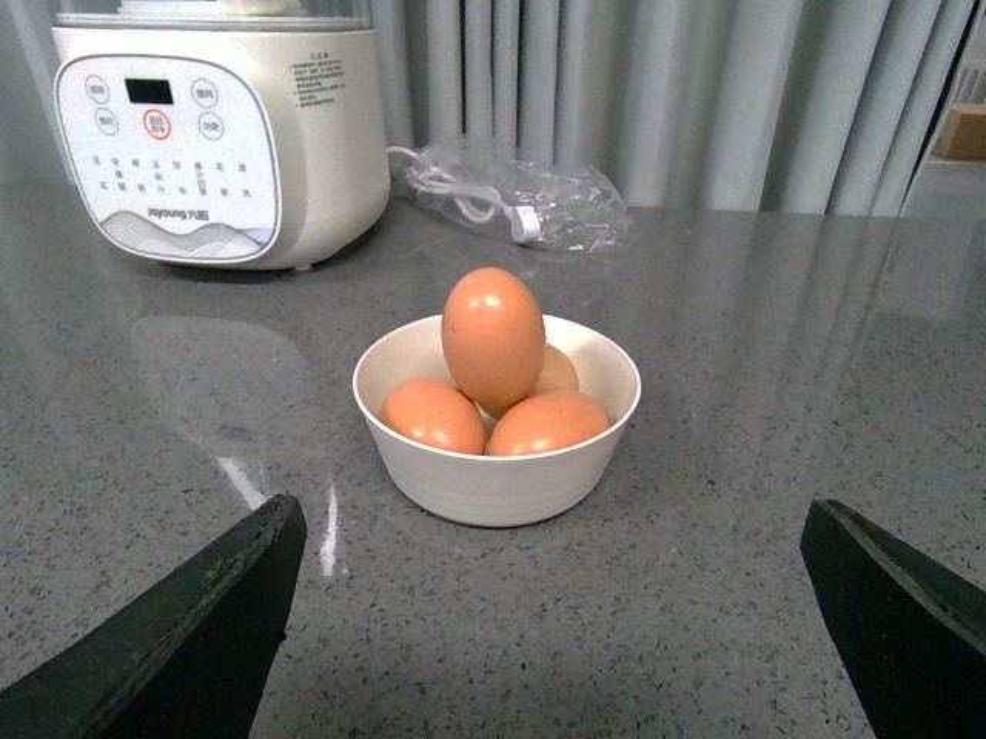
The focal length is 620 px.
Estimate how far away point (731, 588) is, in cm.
21.8
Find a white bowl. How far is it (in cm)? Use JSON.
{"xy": [467, 488], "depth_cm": 22.0}
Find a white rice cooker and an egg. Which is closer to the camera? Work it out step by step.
White rice cooker: pixel (221, 122), depth ≈ 38.0 cm
Egg: pixel (425, 408), depth ≈ 24.4 cm
Depths: 24.4 < 38.0
Closer to the camera: egg
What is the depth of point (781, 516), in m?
0.25
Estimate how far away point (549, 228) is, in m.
0.52
